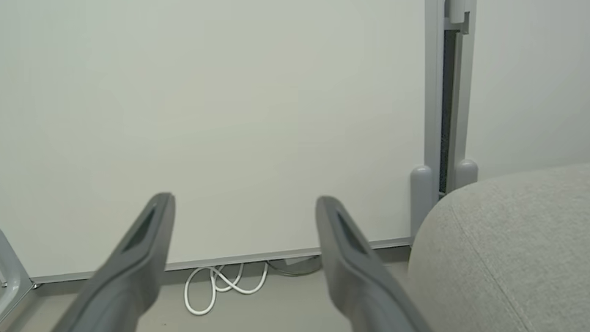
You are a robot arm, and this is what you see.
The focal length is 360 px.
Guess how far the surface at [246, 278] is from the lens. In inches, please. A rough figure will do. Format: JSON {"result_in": 33}
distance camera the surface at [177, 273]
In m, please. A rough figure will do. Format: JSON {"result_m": 0.89}
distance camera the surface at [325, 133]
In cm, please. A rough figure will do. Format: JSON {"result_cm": 69}
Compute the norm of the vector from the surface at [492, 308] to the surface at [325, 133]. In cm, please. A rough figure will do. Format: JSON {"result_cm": 44}
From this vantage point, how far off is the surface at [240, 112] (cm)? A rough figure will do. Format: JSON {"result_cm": 66}
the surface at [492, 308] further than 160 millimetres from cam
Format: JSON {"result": true}
